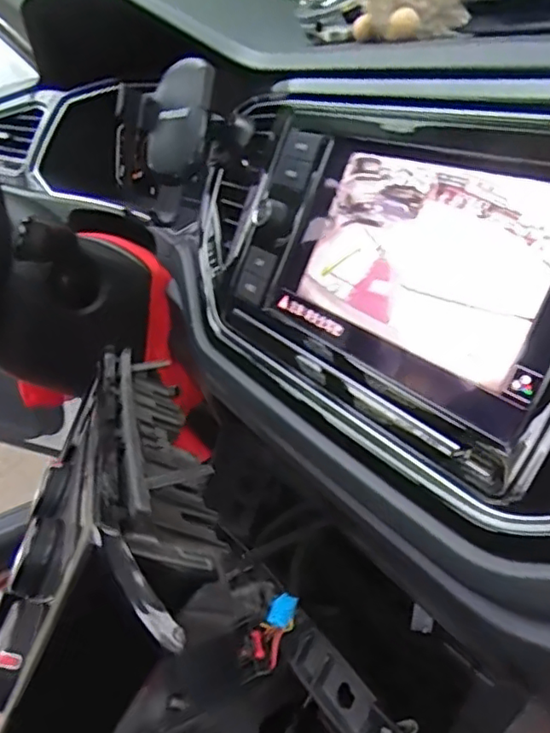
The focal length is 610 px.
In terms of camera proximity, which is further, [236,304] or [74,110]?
[74,110]

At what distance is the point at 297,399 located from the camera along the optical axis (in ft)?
1.04

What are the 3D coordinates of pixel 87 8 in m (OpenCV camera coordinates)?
(-0.147, -0.283, 0.501)

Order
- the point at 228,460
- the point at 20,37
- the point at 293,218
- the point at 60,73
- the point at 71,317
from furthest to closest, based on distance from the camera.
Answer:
the point at 20,37
the point at 60,73
the point at 71,317
the point at 228,460
the point at 293,218

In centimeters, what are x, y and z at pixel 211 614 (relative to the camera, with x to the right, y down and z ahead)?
(-1.9, 7.6, 18.5)

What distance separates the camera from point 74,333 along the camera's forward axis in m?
0.54

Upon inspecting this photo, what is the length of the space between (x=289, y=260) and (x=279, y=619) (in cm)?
20.4

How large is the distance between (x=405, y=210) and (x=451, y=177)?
0.03 metres

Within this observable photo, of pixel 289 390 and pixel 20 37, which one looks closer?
pixel 289 390

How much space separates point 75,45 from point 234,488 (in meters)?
0.44

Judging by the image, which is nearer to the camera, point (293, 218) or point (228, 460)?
point (293, 218)

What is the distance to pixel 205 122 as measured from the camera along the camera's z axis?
1.232 ft

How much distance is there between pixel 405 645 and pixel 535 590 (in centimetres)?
27.5

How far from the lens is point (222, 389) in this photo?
1.311 ft

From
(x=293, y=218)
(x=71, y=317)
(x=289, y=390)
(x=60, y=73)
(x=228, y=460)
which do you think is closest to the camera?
(x=289, y=390)

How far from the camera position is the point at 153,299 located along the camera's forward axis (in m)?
0.55

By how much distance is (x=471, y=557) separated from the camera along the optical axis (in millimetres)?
218

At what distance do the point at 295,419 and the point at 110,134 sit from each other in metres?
0.53

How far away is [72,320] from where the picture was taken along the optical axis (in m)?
0.53

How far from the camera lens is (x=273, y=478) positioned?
45.9 cm

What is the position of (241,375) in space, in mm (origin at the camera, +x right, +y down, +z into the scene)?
(-19, 6, 365)

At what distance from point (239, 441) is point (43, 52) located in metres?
0.49

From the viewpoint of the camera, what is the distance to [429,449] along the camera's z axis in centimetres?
24.8
